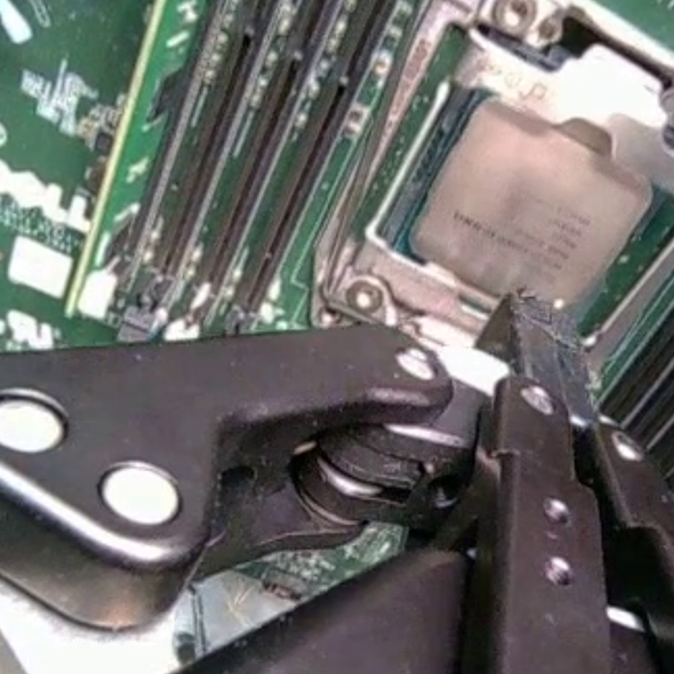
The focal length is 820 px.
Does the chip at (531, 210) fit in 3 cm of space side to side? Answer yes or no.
no
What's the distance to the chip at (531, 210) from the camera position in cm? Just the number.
17.5
